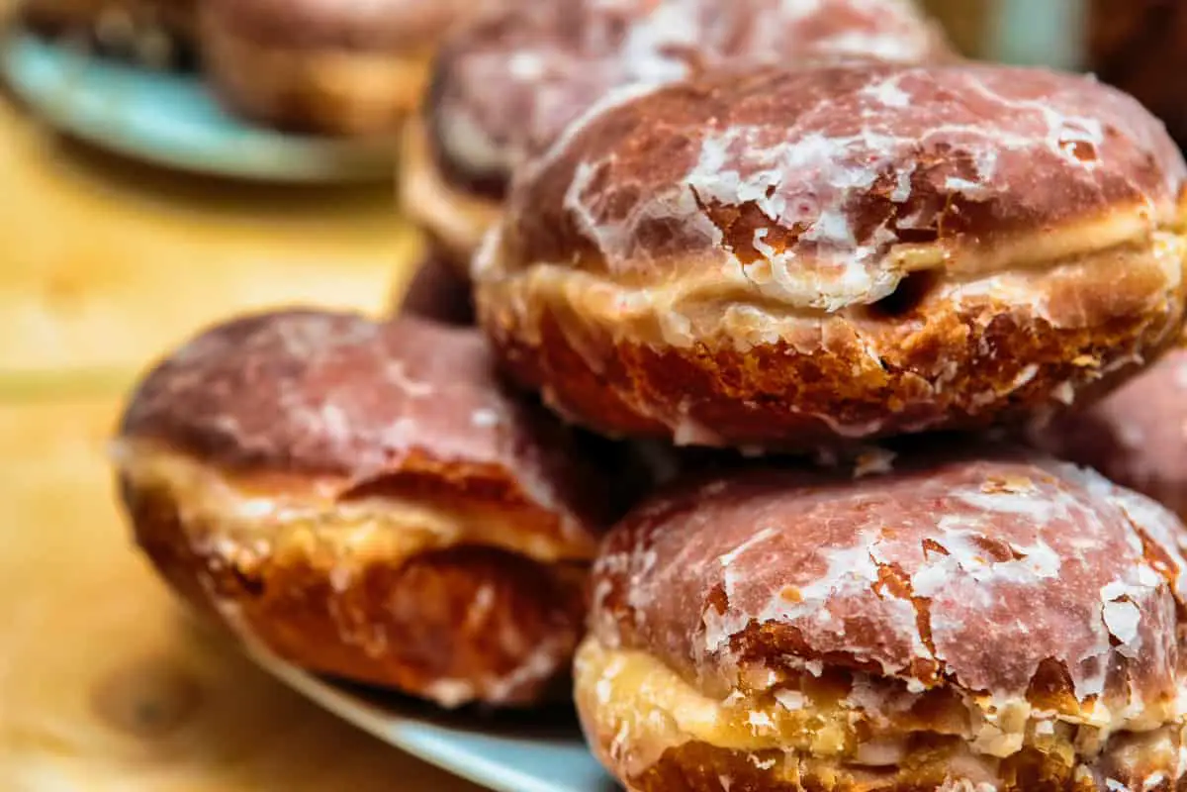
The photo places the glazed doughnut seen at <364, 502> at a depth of 34.3cm.
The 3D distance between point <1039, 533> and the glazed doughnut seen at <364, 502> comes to 11.1cm.
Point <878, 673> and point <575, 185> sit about 9.2cm from each other.
